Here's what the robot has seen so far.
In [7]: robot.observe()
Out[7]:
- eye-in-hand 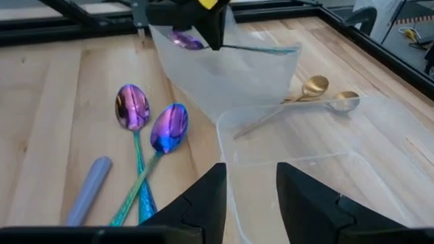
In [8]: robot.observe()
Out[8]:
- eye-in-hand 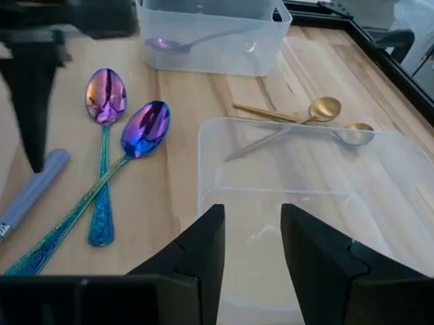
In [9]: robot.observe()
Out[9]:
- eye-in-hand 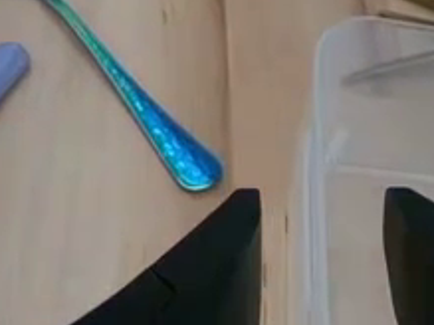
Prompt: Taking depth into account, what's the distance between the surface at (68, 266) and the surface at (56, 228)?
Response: 1.6 centimeters

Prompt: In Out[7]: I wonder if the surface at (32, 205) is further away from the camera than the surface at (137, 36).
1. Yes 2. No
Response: 2. No

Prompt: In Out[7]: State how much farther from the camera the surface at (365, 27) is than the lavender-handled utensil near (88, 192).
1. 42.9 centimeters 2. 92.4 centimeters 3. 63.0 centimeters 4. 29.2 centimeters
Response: 4. 29.2 centimeters

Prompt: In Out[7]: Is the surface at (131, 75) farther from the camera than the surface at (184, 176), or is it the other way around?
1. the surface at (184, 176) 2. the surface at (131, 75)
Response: 2. the surface at (131, 75)

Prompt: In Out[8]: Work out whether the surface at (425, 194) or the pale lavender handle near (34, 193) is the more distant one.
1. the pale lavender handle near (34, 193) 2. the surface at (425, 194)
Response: 2. the surface at (425, 194)

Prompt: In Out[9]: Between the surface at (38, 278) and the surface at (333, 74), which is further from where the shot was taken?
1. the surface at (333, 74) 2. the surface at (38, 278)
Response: 1. the surface at (333, 74)

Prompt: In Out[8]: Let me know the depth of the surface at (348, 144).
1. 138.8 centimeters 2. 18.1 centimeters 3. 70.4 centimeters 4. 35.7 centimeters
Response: 4. 35.7 centimeters

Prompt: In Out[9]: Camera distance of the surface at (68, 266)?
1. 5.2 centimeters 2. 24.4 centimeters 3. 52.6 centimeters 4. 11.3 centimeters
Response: 2. 24.4 centimeters

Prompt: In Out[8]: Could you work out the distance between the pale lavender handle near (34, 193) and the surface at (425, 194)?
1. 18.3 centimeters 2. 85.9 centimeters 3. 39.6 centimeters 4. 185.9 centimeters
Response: 3. 39.6 centimeters

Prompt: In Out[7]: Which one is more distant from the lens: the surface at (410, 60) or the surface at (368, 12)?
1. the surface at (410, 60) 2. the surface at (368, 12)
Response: 1. the surface at (410, 60)

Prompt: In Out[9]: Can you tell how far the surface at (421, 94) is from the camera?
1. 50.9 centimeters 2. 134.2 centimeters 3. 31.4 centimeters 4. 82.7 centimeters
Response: 3. 31.4 centimeters

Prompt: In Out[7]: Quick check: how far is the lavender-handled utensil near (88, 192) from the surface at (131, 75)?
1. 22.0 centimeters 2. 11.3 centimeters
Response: 1. 22.0 centimeters

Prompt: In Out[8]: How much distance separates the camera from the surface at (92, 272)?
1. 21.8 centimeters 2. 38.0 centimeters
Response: 1. 21.8 centimeters

